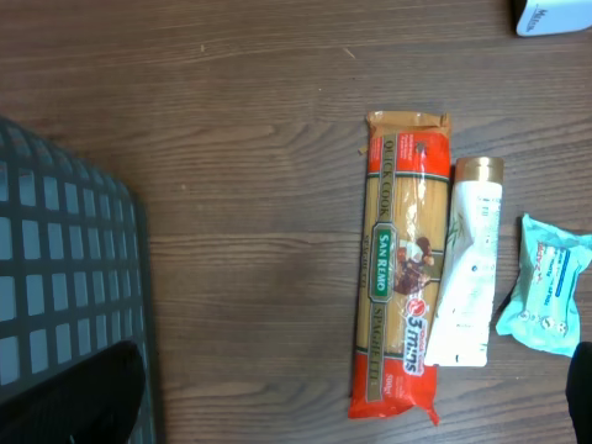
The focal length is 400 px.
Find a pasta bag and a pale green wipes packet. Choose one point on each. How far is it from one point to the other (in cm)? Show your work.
Pasta bag: at (403, 236), depth ≈ 40.2 cm
Pale green wipes packet: at (540, 320), depth ≈ 39.6 cm
Gap across the image ≈ 15.9 cm
Depth gap = 40.2 - 39.6 = 0.6 cm
Distance = √(gap across the image² + depth gap²) = √(15.9² + 0.6²) = 15.9 cm
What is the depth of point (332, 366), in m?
0.433
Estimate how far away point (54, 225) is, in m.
0.298
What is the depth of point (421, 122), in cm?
42.3
